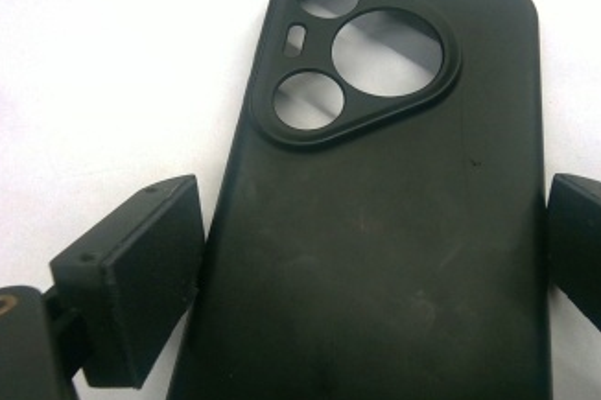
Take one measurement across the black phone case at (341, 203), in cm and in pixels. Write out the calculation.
Actual span ≈ 7.3 cm
Edges: (217, 203), (542, 204)
Span in pixels = sqrt((542 - 217)^2 + (204 - 203)^2) = 325 px
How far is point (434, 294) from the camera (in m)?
0.08
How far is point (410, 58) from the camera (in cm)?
11.5
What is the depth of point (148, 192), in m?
0.07
